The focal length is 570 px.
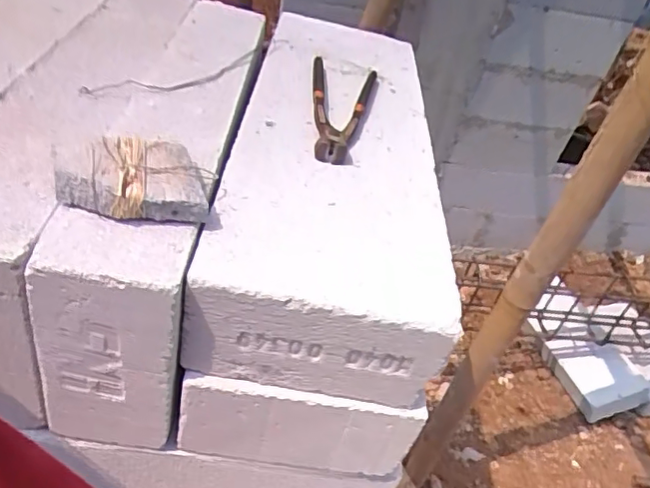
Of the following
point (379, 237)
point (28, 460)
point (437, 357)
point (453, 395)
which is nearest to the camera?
point (28, 460)

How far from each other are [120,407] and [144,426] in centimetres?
3.0

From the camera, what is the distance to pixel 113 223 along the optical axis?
396mm

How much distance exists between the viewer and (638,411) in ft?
6.055

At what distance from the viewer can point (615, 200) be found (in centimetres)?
206.2

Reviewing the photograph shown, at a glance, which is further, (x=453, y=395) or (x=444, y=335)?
(x=453, y=395)

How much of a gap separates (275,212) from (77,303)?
164 millimetres

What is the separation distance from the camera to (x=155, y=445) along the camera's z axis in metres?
0.486

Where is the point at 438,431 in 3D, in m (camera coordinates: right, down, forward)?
(0.315, 0.518, 1.564)

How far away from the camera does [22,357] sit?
41.5cm

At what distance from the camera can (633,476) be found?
1.681 meters

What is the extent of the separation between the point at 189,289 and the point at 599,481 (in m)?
1.758

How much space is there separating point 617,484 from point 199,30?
5.725 feet

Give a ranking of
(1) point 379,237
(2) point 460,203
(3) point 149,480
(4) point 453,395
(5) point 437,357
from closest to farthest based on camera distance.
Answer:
(5) point 437,357 → (1) point 379,237 → (3) point 149,480 → (4) point 453,395 → (2) point 460,203

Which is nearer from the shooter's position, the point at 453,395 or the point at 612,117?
the point at 612,117

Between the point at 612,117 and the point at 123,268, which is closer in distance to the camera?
the point at 123,268

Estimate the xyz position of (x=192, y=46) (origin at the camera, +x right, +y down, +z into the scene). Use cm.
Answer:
(-15.1, -22.5, 65.0)

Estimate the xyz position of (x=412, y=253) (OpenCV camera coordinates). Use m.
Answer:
(0.069, 0.008, 0.447)

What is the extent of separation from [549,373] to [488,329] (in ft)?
2.856

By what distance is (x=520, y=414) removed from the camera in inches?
71.34

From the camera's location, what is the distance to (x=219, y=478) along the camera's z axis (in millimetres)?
521

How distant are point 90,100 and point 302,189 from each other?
0.213m

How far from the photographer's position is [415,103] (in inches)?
24.76
